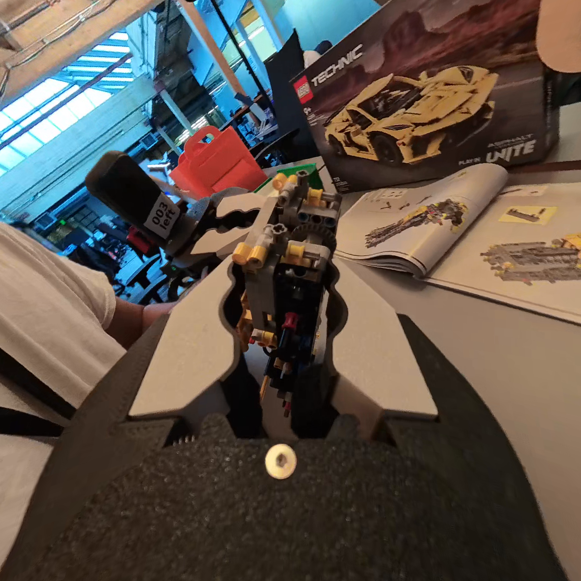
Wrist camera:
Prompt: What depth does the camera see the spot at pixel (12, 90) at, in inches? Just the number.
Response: 131

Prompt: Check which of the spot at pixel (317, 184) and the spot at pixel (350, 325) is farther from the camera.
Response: spot at pixel (317, 184)

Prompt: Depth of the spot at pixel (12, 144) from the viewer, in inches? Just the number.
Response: 176

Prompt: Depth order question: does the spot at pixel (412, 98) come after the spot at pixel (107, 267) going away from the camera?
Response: No

